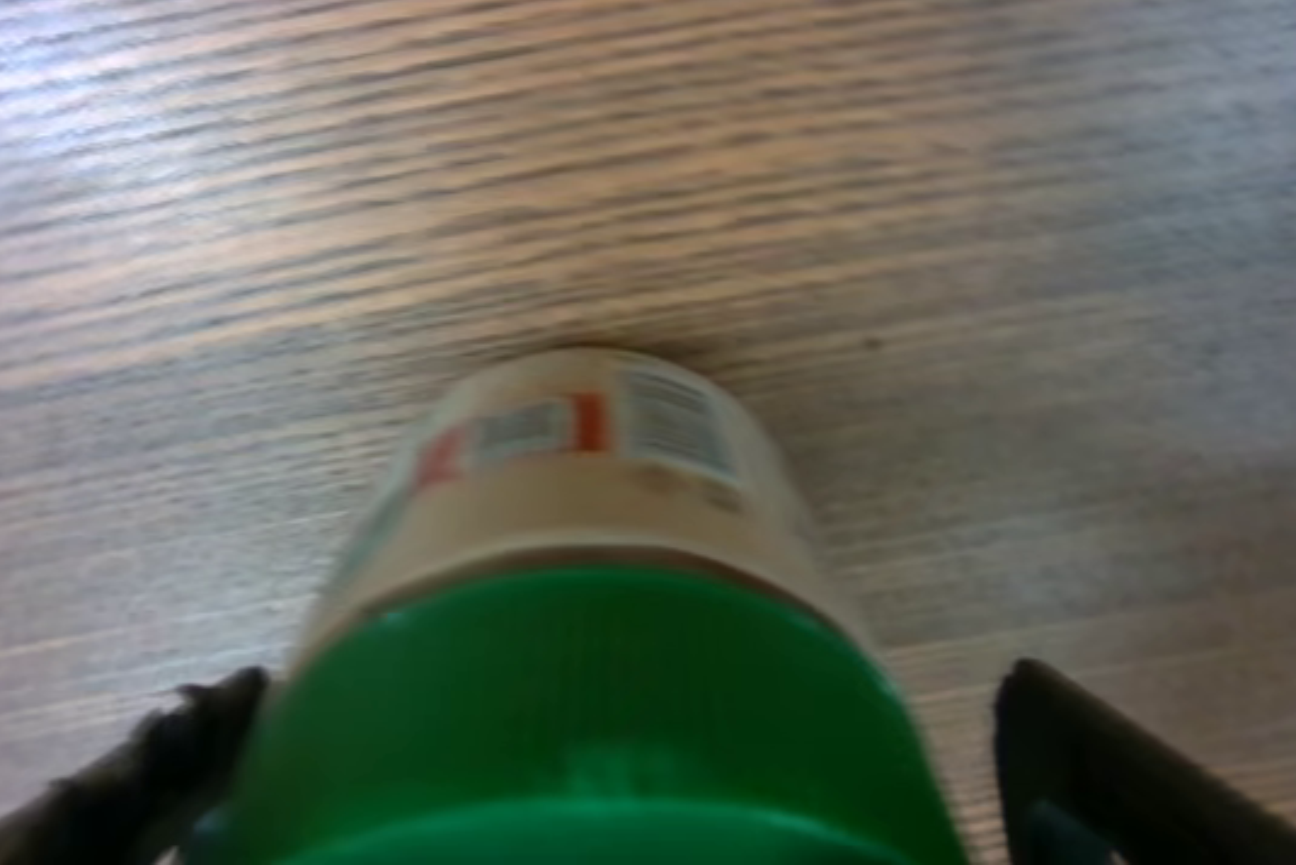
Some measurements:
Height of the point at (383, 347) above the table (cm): 0
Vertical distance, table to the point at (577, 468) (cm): 4
